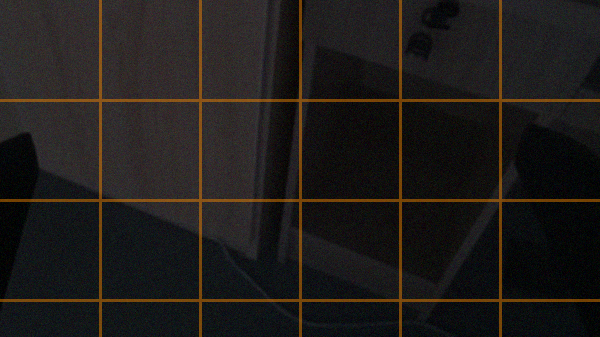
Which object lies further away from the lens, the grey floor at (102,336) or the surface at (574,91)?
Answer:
grey floor at (102,336)
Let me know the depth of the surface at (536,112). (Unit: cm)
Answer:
73.7
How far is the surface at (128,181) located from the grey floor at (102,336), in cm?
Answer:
27.6
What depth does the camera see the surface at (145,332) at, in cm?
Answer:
107.5
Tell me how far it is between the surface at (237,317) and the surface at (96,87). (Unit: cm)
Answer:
48.5
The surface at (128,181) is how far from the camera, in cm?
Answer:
107.6
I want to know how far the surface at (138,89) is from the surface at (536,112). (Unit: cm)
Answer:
51.8
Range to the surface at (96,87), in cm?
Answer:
90.7
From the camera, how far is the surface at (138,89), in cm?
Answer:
88.0
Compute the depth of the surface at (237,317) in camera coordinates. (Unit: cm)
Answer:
112.1
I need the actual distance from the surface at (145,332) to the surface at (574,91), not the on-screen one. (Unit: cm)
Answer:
76.9
